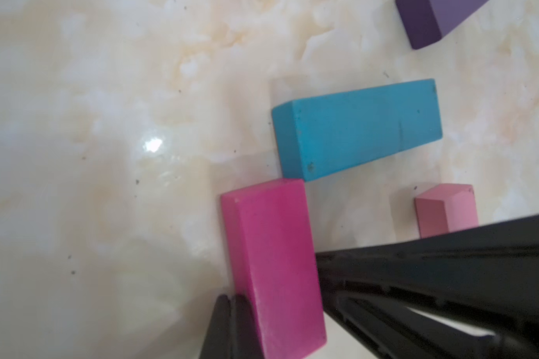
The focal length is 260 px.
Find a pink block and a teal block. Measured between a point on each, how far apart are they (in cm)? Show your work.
Pink block: at (445, 206), depth ≈ 13.0 cm
Teal block: at (335, 131), depth ≈ 10.3 cm
Gap in the image plane ≈ 7.2 cm
Depth gap = 13.0 - 10.3 = 2.7 cm
Straight-line distance = sqrt(gap in the image plane^2 + depth gap^2) = sqrt(7.2^2 + 2.7^2) = 7.7 cm
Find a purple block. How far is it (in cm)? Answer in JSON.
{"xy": [434, 6], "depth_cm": 13.2}
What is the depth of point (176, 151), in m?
0.093
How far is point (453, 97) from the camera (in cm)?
16.3
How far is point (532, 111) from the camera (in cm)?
20.7
